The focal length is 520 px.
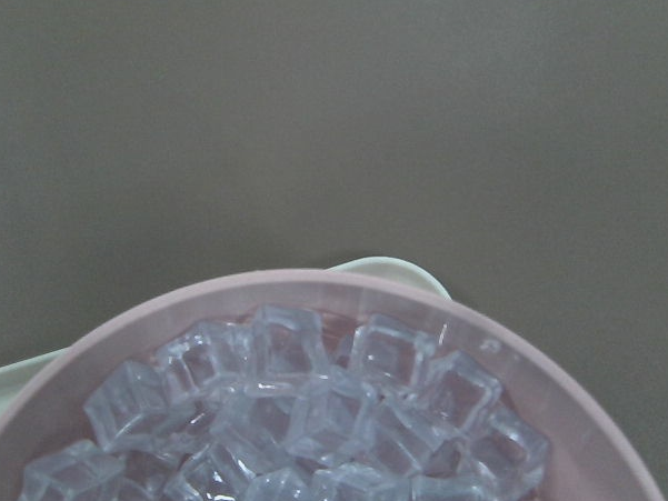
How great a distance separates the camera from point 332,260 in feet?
0.794

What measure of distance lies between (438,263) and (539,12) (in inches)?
5.33

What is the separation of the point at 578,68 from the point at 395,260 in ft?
0.428

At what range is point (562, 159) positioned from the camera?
0.247m

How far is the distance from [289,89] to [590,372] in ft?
0.632

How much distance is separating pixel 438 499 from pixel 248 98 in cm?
19.3

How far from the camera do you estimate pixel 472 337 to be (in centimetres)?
14.5

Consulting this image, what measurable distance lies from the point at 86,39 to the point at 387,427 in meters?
0.235

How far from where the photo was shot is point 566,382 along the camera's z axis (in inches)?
5.18

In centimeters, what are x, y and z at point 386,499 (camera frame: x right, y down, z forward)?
(1.6, 7.6, 15.7)

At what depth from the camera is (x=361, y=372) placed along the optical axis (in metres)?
0.166

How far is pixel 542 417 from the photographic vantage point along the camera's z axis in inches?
6.01

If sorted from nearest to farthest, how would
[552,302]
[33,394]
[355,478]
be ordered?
[33,394], [355,478], [552,302]

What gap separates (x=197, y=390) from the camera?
0.536ft

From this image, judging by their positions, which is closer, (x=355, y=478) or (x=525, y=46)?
(x=355, y=478)

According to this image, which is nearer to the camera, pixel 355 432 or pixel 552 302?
pixel 355 432

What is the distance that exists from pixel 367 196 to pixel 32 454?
166mm

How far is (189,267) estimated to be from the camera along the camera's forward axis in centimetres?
24.3

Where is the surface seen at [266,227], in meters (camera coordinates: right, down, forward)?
(-0.032, -0.011, 0.245)

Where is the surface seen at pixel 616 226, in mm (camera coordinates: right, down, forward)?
(131, -11, 242)

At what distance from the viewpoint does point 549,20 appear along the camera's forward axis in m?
0.257

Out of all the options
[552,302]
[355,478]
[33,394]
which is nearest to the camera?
[33,394]

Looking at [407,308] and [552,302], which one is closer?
[407,308]
